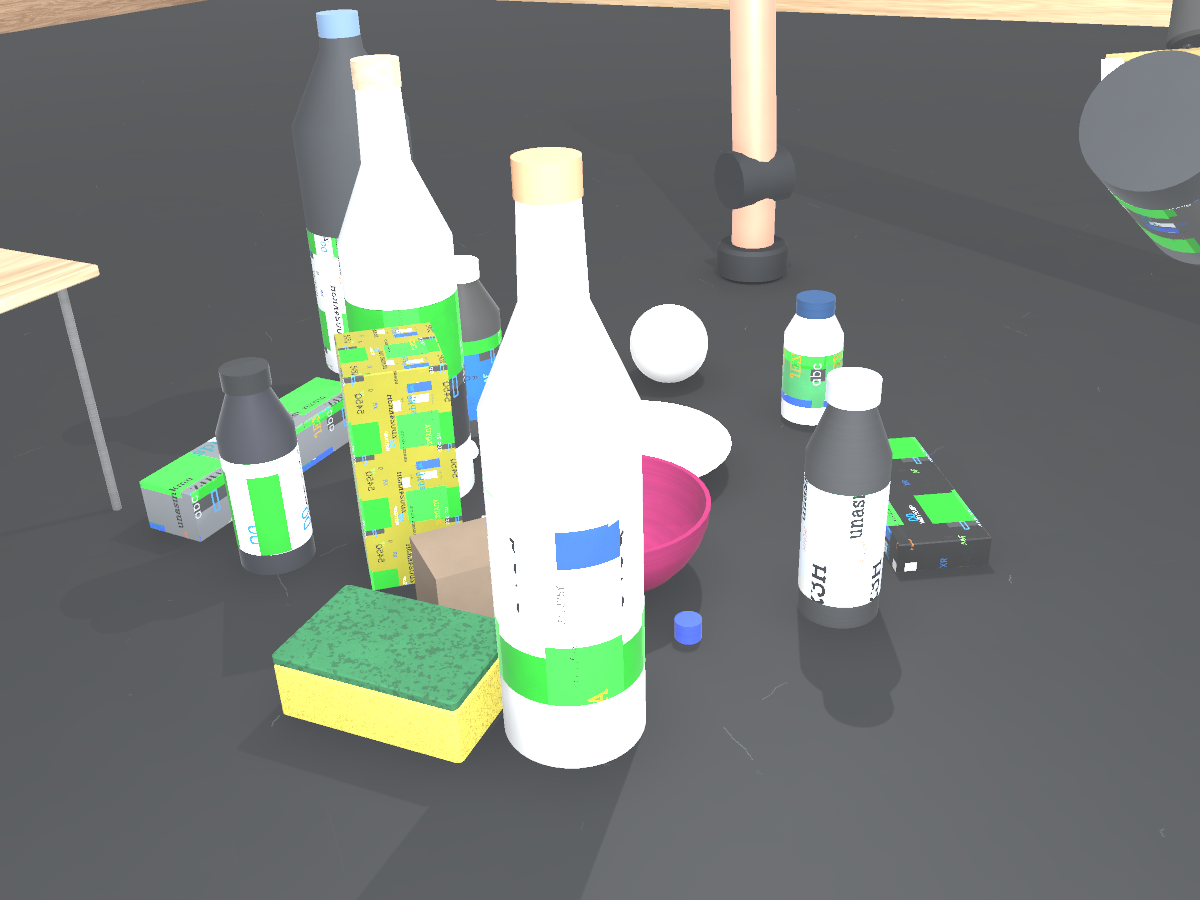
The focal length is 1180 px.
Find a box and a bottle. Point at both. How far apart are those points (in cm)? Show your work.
Box: at (398, 442), depth ≈ 70.2 cm
Bottle: at (262, 471), depth ≈ 72.9 cm
Offset across the image ≈ 9.1 cm
Depth offset = 72.9 - 70.2 = 2.7 cm
Straight-line distance = √(offset across the image² + depth offset²) = √(9.1² + 2.7²) = 9.5 cm
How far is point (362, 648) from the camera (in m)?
0.623
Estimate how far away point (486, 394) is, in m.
0.531
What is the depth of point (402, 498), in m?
0.719
